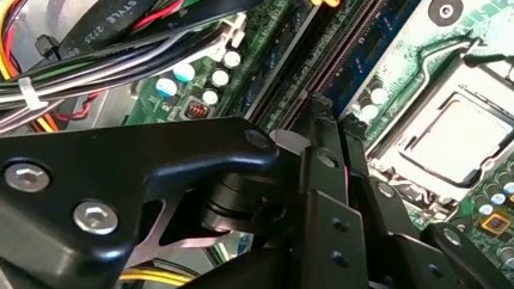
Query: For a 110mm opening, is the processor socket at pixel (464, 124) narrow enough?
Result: Yes
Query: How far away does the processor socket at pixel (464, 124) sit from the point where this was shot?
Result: It's roughly 18.5cm from the lens.
